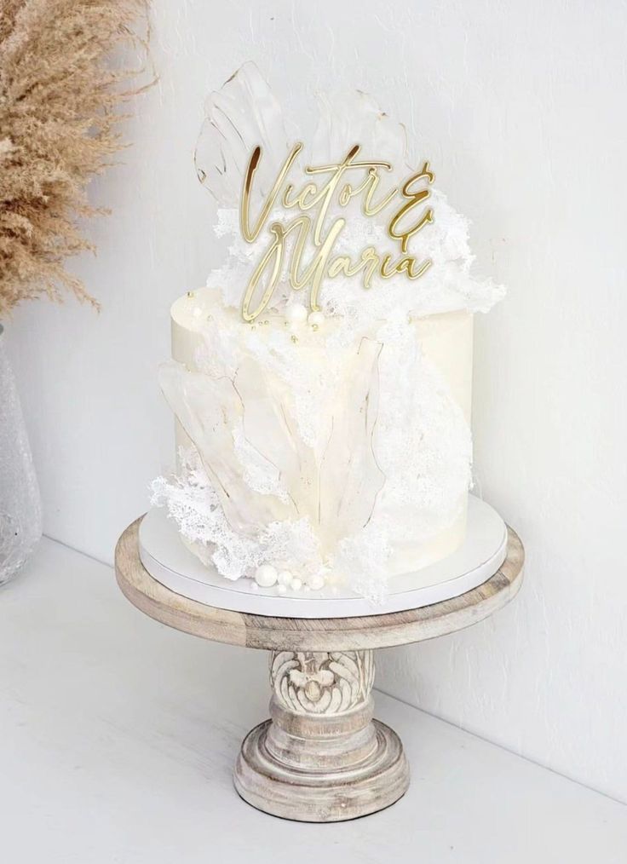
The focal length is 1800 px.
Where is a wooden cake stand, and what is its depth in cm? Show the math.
Location: (319, 688)
Edges: (119, 584), (395, 734)
Size in pixels = sqrt((395 - 119)^2 + (734 - 584)^2) = 314 px
Physical size: about 22.5 cm
Depth = focal length * physical size / size in pixels = 1800 * 22.5 / 314 = 129.0 cm
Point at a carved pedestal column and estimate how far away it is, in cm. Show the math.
Location: (321, 742)
Edges: (316, 820), (326, 654)
Size in pixels = sqrt((326 - 316)^2 + (820 - 654)^2) = 166 px
Physical size: about 12.0 cm
Depth = focal length * physical size / size in pixels = 1800 * 12.0 / 166 = 130.1 cm
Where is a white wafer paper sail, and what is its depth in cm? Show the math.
Location: (239, 136)
Edges: (229, 205), (253, 64)
Size in pixels = sqrt((253 - 229)^2 + (205 - 64)^2) = 143 px
Physical size: about 10.1 cm
Depth = focal length * physical size / size in pixels = 1800 * 10.1 / 143 = 127.1 cm
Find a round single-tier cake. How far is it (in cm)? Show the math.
Location: (321, 358)
Edges: (325, 103), (325, 587)
Size in pixels = 587 - 103 = 484 px
Physical size: about 32.7 cm
Depth = focal length * physical size / size in pixels = 1800 * 32.7 / 484 = 121.6 cm
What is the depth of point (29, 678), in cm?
151.7
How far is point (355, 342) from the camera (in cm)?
119.6
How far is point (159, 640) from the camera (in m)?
1.583
